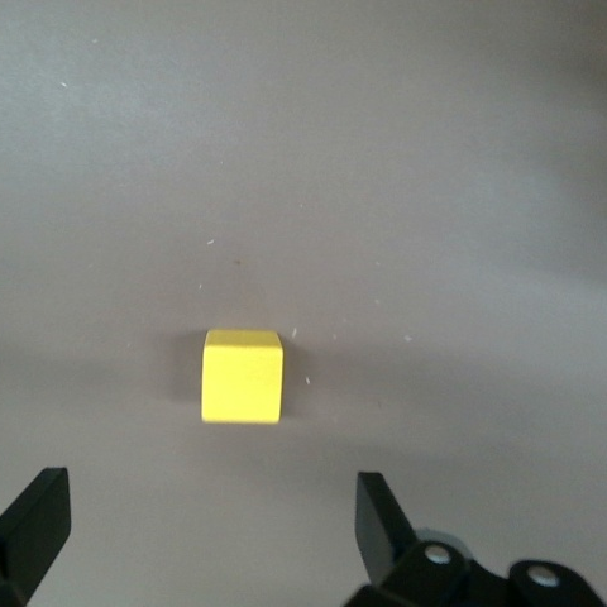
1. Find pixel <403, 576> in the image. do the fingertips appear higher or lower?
The fingertips are higher in the image.
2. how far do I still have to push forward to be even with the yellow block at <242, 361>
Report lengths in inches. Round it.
Looks like 6 in.
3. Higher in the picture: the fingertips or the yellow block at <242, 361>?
The yellow block at <242, 361> is higher in the picture.
